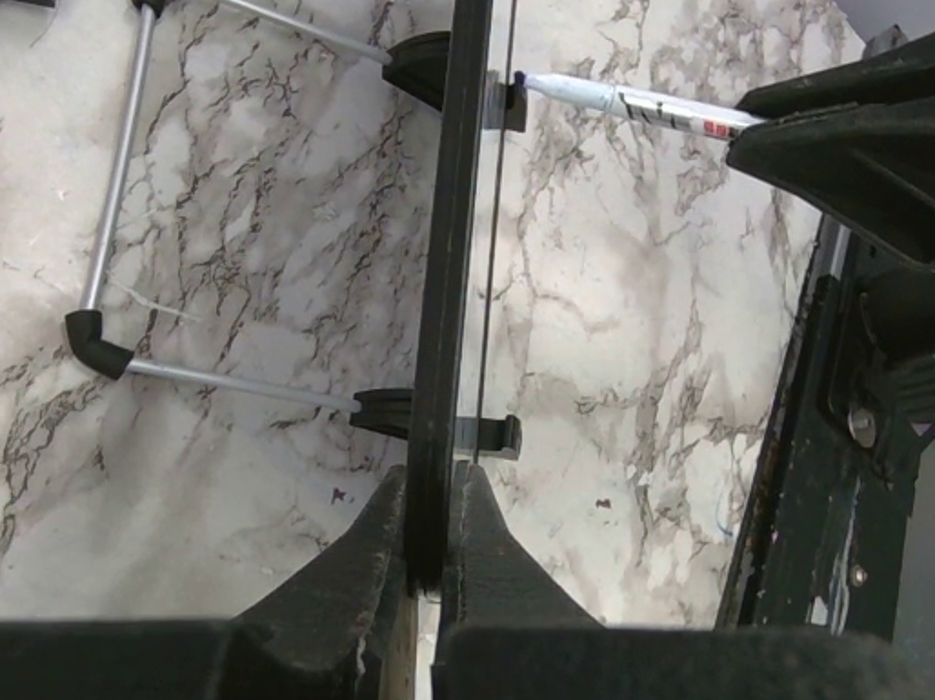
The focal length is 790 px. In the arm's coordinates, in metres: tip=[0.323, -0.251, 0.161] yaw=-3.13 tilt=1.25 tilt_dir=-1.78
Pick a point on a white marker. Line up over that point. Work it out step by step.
White marker: at (657, 110)
Spot straight below the gripper: (215, 552)
Gap right in the image ≈ 0.095 m
Gap up in the image ≈ 0.136 m
Image right, in the arm's axes = (cos(yaw), sin(yaw)) = (cos(-3.13), sin(-3.13)) = (-1.000, -0.012)
Image up, in the arm's axes = (-sin(yaw), cos(yaw)) = (0.012, -1.000)
Move = gap right × image right + gap up × image up = 0.095 × (-1.000, -0.012) + 0.136 × (0.012, -1.000) = (-0.093, -0.137) m
Goal = tip + move = (0.323, -0.251) + (-0.093, -0.137) = (0.230, -0.388) m
Distance to move = √((-0.093)² + (-0.137)²) = 0.166 m
Lined up already (within 0.02 m)? 0.166 ≥ 0.02, so no
